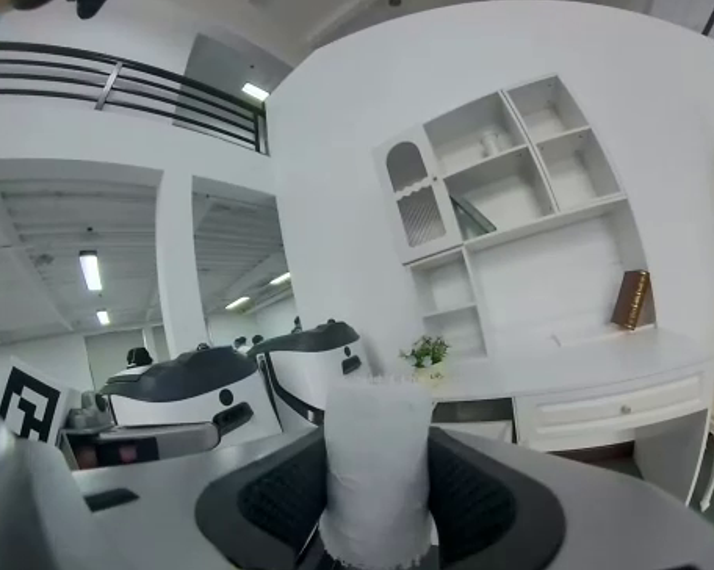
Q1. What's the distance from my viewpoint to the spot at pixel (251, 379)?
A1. About 0.794 metres

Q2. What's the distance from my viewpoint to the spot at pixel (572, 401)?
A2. About 0.418 metres

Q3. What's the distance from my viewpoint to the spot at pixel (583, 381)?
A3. About 0.416 metres

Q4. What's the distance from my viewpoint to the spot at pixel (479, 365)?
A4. About 0.817 metres

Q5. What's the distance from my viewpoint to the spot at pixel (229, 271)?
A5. About 4.347 metres

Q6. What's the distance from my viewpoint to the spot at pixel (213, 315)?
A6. About 6.239 metres

